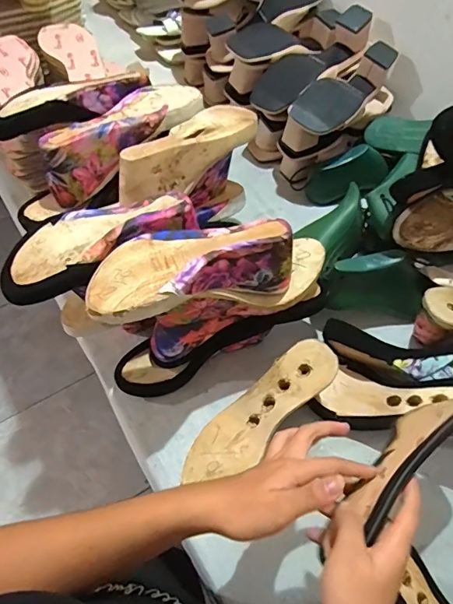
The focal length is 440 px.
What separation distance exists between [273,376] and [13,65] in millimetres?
634

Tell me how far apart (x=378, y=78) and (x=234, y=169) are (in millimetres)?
298

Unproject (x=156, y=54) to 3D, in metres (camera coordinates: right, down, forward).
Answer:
(-0.163, -0.581, 1.042)

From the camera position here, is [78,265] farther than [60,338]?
No

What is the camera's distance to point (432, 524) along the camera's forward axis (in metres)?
0.522

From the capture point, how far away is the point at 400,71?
809mm

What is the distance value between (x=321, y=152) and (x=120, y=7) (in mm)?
734

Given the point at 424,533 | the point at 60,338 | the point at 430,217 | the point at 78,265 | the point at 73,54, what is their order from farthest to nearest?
the point at 60,338, the point at 73,54, the point at 430,217, the point at 424,533, the point at 78,265

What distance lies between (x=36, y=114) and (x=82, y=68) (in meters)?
0.185

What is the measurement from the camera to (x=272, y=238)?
1.537 feet

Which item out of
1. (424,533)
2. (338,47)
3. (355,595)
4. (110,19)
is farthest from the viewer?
(110,19)

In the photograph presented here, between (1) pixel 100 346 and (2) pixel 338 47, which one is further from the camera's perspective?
(2) pixel 338 47

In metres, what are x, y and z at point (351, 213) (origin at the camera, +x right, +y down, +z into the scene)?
(0.197, -0.139, 0.700)

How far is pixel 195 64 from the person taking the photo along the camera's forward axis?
96.7 centimetres

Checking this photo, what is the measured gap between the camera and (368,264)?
1.983 feet

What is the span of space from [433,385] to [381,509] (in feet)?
0.784

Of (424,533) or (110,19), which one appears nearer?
(424,533)

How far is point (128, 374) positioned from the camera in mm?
589

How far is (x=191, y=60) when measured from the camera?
96.4 cm

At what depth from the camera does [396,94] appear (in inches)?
32.66

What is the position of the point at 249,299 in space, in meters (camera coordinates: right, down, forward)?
(0.026, -0.003, 0.512)

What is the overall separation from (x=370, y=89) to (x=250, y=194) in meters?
0.280

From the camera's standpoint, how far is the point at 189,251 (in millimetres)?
450
